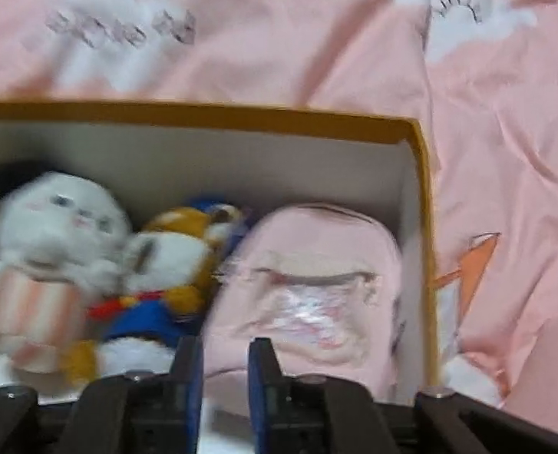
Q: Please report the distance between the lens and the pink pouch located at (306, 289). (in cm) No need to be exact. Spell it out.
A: twenty-eight centimetres
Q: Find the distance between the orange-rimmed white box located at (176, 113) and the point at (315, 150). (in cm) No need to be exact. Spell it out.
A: eight centimetres
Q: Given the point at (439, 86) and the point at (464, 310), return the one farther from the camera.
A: the point at (439, 86)
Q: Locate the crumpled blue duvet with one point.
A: not in the image
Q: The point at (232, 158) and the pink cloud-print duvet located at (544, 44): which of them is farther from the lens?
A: the pink cloud-print duvet located at (544, 44)
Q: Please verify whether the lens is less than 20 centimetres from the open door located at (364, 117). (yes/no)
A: not visible
